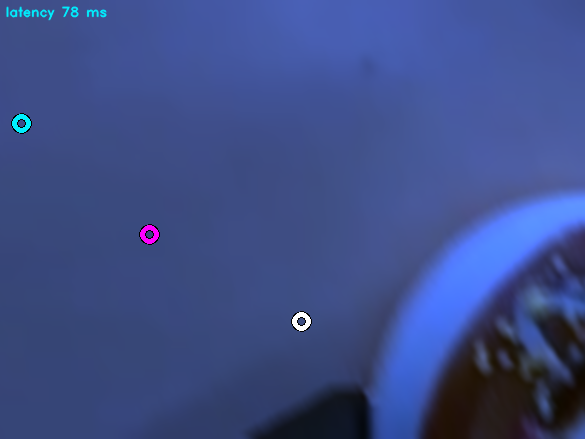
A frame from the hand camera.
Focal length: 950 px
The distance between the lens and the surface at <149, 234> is 0.094 metres.
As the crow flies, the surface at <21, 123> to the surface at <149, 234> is 0.014 metres.
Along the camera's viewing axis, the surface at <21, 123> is 0.088 metres out.
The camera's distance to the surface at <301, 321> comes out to 0.102 metres.
